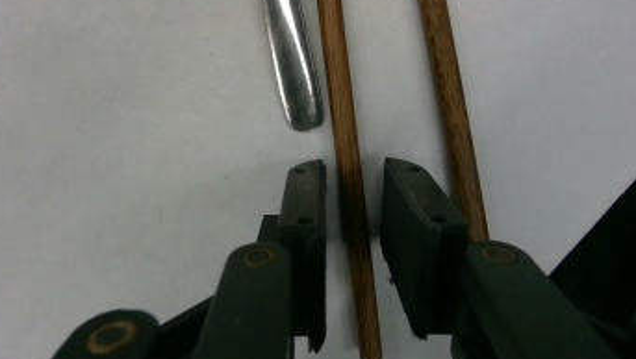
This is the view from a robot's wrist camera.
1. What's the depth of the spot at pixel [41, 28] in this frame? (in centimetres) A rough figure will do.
Around 10 centimetres.
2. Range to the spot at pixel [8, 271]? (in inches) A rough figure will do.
The camera is 4 inches from the spot at pixel [8, 271].
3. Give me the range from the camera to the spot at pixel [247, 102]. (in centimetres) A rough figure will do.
Around 10 centimetres.
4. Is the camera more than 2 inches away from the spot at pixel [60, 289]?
yes
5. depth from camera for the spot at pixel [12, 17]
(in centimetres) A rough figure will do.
It's roughly 10 centimetres from the lens.
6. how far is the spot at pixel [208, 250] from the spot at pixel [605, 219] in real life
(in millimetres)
Just about 111 millimetres.
